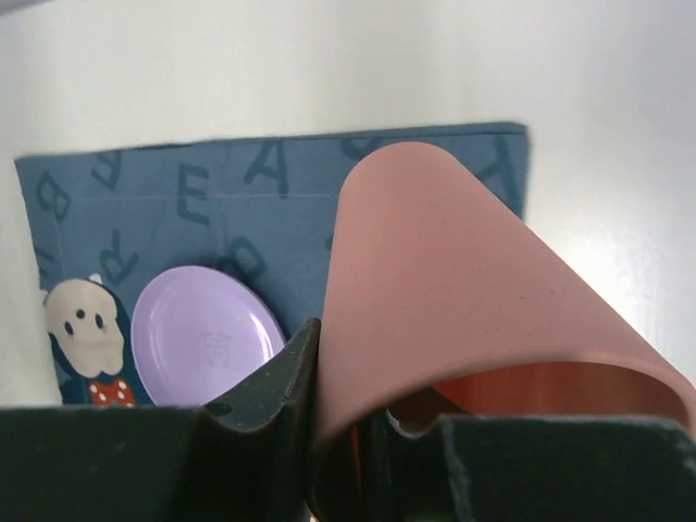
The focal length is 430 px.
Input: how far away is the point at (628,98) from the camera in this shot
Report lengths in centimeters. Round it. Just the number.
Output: 29
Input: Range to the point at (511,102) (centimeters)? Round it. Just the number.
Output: 32
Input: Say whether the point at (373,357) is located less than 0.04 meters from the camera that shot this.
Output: nope
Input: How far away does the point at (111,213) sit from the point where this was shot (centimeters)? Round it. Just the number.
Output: 48
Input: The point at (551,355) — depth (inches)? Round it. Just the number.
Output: 3
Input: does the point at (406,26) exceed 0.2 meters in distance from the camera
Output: yep
